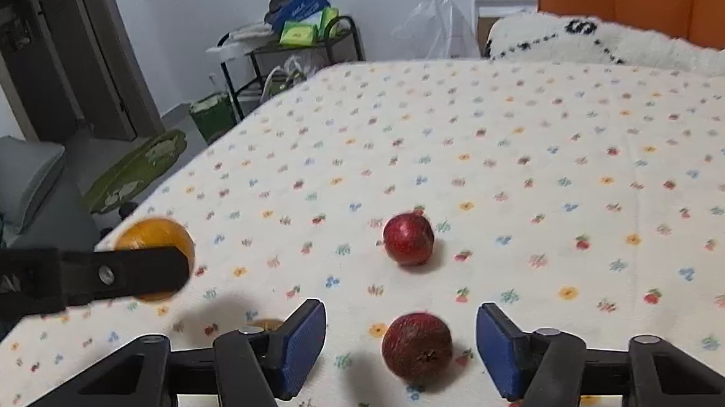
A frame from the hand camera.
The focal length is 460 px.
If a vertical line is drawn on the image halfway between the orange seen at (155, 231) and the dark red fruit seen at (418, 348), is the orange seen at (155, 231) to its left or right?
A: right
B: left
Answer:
B
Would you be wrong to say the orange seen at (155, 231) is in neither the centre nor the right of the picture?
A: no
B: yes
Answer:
A
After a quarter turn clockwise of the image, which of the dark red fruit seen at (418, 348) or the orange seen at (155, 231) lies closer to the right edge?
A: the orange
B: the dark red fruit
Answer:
A
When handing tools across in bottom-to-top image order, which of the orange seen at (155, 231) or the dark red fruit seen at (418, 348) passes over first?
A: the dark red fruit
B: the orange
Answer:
A
